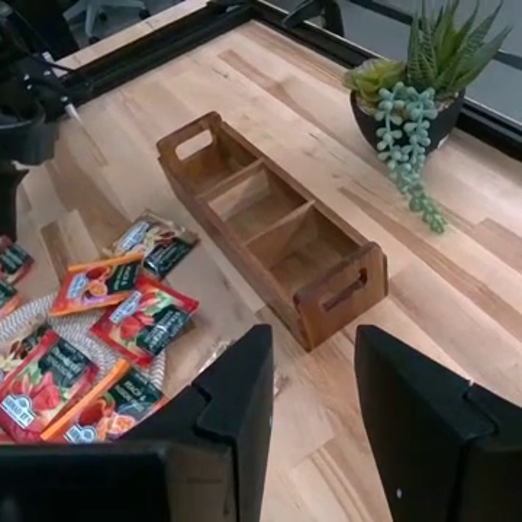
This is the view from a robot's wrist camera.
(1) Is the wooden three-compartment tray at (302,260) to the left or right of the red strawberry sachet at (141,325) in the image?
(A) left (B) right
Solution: B
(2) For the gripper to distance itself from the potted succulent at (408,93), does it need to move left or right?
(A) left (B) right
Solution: A
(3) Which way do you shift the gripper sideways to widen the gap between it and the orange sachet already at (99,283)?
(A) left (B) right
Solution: B
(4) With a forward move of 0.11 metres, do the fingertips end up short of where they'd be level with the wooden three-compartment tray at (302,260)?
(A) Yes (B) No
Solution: A
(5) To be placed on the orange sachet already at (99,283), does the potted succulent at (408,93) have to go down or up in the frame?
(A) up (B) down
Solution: B
